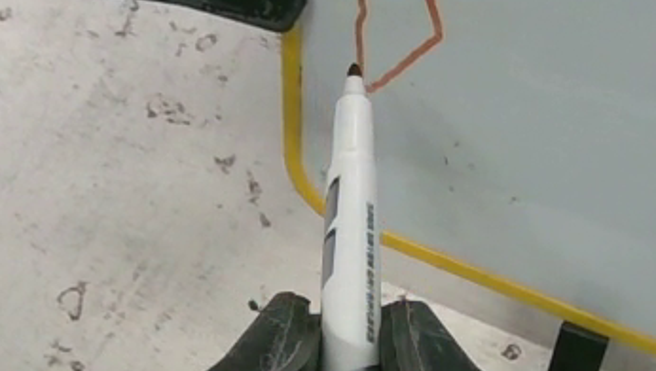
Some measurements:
I'd like the distance from the camera to the marker located at (x=347, y=233). (in centimeters) Number only.

14.4

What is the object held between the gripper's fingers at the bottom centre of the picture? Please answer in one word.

Marker

Seen from the camera, which is farther off, the point at (x=232, y=144) or the point at (x=243, y=343)?

point at (x=232, y=144)

From the viewpoint of this shot, is the point at (x=304, y=201) under 60 centimeters away? Reply YES or NO.

YES.

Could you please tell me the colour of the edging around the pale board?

Yellow

Which is the more distant of the point at (x=404, y=252) and the point at (x=118, y=212)?

point at (x=118, y=212)

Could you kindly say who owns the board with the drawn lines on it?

Sorry, I can't tell from the photo.

